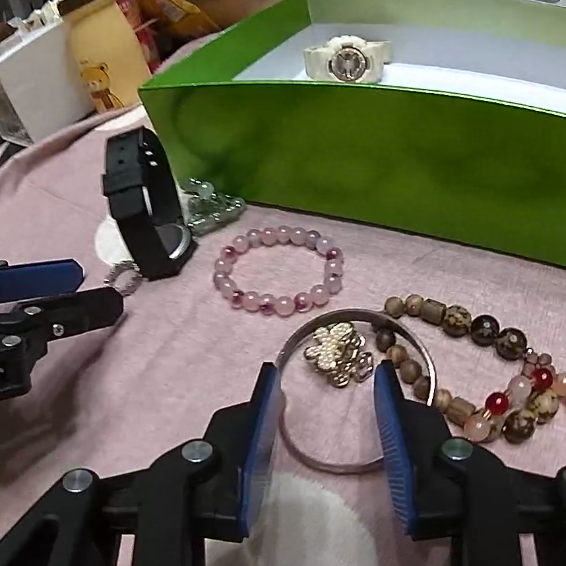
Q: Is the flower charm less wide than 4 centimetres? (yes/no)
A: yes
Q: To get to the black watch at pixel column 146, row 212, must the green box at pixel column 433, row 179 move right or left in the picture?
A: left
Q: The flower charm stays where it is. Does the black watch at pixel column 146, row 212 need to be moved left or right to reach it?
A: right
